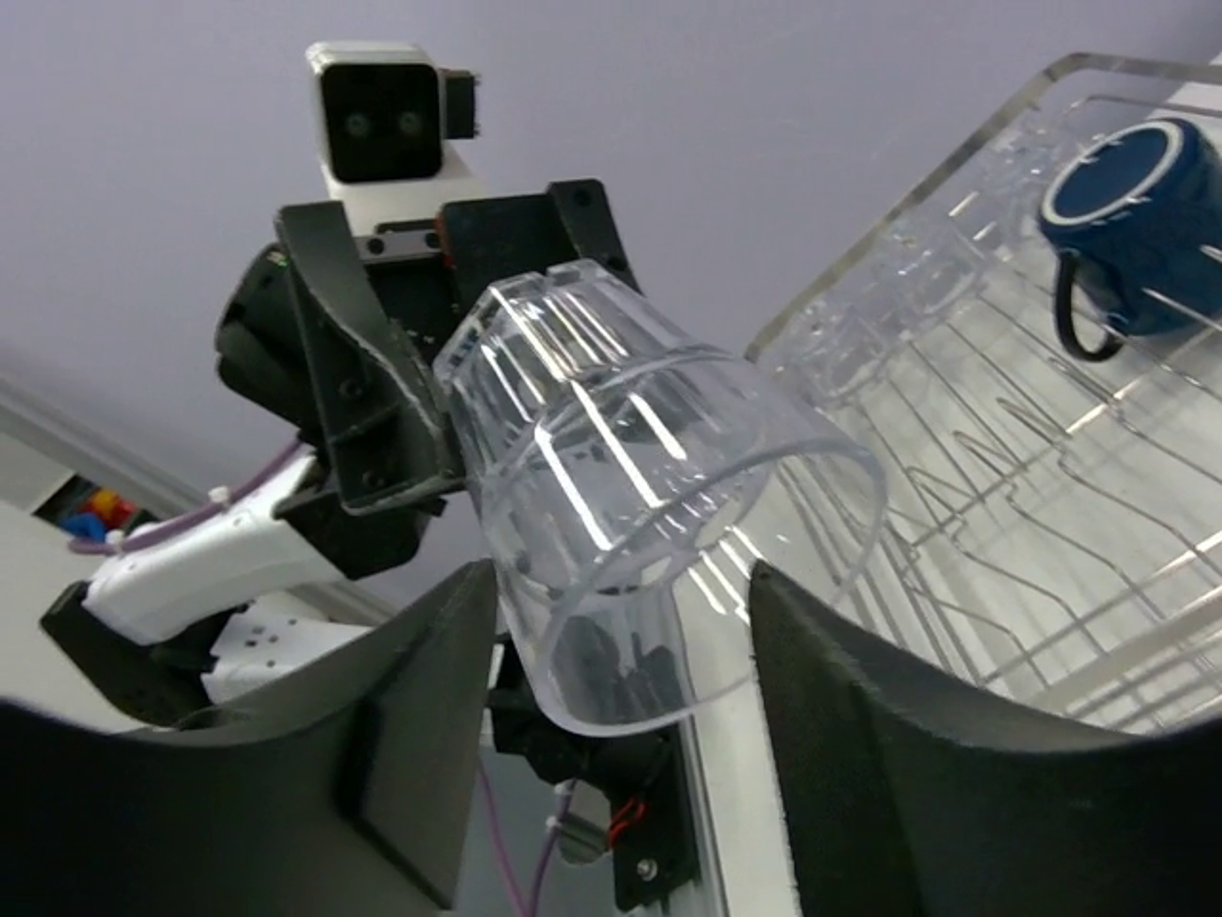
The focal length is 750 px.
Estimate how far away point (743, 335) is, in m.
0.699
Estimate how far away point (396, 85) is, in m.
0.256
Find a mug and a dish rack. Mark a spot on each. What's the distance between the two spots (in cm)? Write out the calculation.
Mug: at (1131, 214), depth ≈ 37.7 cm
Dish rack: at (1045, 562), depth ≈ 42.4 cm
Offset across the image ≈ 18.3 cm
Depth offset = 42.4 - 37.7 = 4.7 cm
Total distance = sqrt(offset across the image^2 + depth offset^2) = sqrt(18.3^2 + 4.7^2) = 18.9 cm
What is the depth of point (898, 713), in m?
0.074
